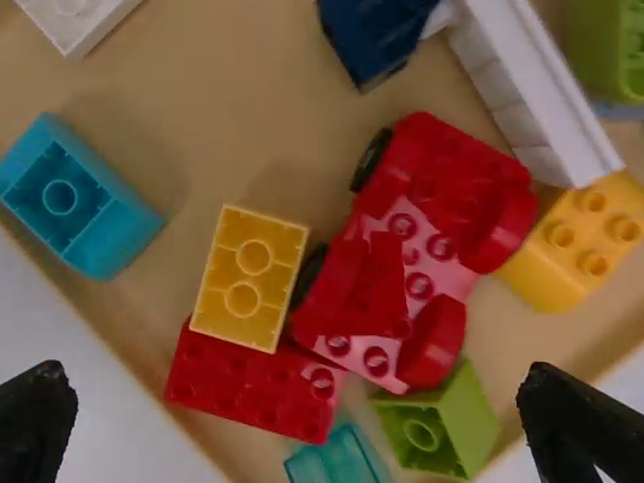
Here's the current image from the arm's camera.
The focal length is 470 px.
Prompt: Can you see if the tray at 246,59 is left of the fingertips?
a: No b: Yes
Response: b: Yes

Prompt: What's the along-axis gap between the gripper tips and the tray at 246,59?
a: 7.3 cm b: 12.7 cm
Response: b: 12.7 cm

Prompt: Determine the vertical component, in the gripper camera image, of the tray at 246,59's offset from the gripper's pointing line.
a: down: 4.8 cm b: up: 4.8 cm
Response: b: up: 4.8 cm

